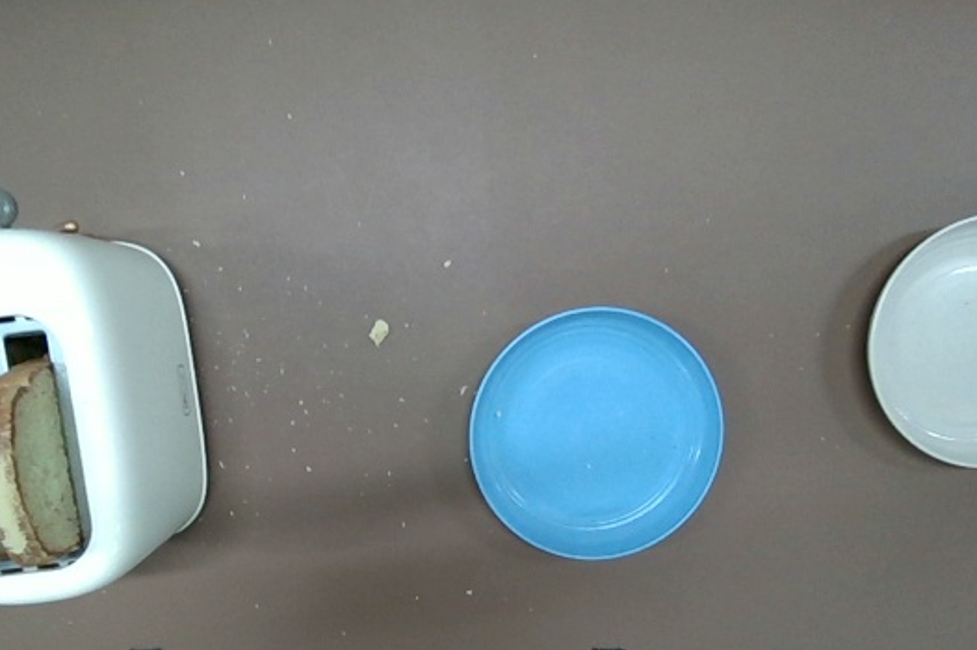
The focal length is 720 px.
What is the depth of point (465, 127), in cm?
55.3
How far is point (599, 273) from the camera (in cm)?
56.7
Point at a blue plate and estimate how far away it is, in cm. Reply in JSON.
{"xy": [595, 422], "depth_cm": 57.4}
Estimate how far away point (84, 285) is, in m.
0.413
